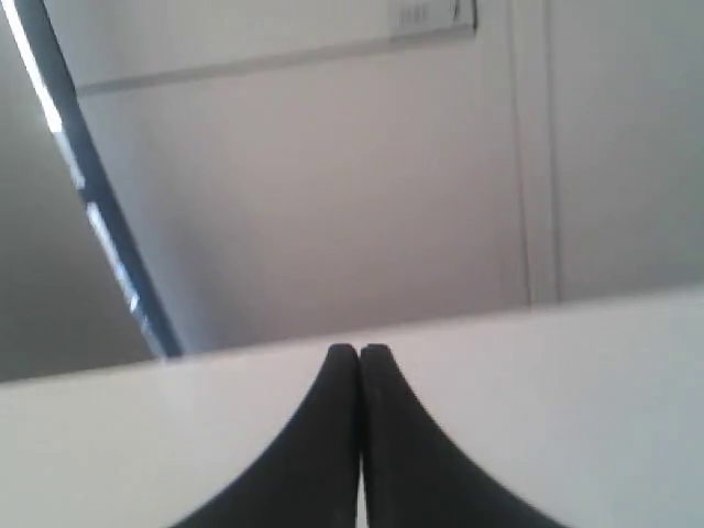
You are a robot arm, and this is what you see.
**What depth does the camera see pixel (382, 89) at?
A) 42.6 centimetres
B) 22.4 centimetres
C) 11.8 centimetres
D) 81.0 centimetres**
D

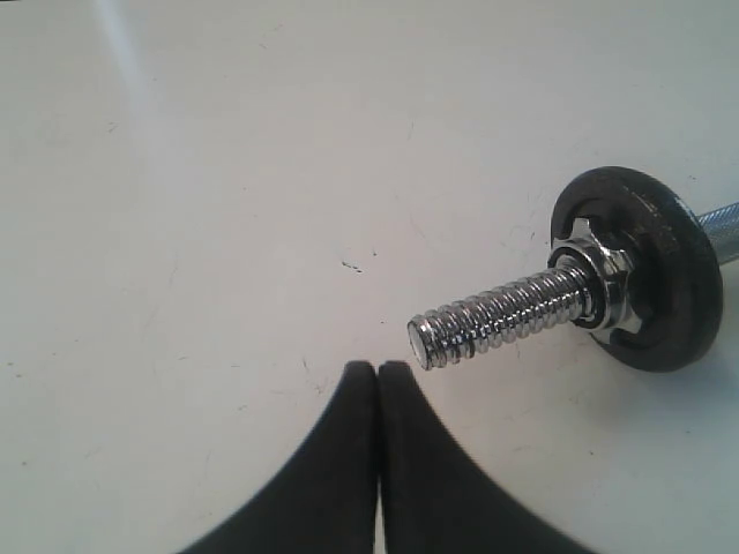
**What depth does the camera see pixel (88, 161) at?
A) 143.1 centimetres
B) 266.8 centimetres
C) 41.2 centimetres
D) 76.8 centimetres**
C

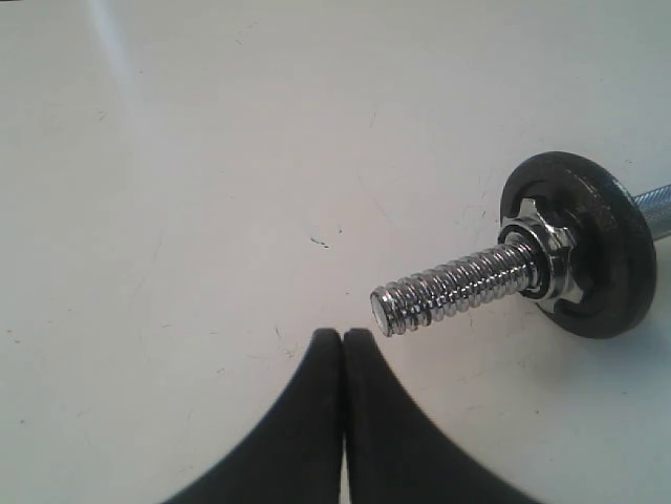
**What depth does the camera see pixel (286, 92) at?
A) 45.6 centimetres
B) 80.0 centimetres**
A

